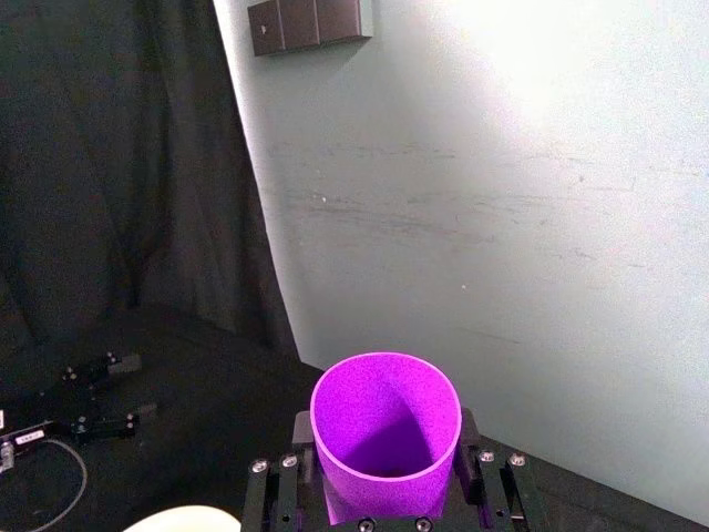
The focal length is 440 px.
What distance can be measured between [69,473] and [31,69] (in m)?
0.637

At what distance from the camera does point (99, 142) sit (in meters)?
0.808

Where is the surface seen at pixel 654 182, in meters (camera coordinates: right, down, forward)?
(0.393, -0.111, 0.566)

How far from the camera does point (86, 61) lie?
768mm

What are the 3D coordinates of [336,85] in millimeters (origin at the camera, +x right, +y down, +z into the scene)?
(-33, -338, 813)

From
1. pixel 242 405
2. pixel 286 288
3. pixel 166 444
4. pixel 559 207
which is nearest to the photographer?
pixel 166 444

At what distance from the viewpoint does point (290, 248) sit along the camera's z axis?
3.440 feet

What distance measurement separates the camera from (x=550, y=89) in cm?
60.3

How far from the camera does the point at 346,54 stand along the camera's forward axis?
778 millimetres

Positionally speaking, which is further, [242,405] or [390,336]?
[390,336]

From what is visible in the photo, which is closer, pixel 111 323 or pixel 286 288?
pixel 111 323

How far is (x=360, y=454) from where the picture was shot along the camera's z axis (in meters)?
0.174

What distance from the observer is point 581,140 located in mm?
601

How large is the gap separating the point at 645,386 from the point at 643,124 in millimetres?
389

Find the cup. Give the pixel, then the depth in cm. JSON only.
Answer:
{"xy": [384, 428], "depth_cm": 17.1}

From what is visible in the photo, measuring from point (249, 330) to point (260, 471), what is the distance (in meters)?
0.933

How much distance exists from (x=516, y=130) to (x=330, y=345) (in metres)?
0.667

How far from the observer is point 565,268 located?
2.211 ft
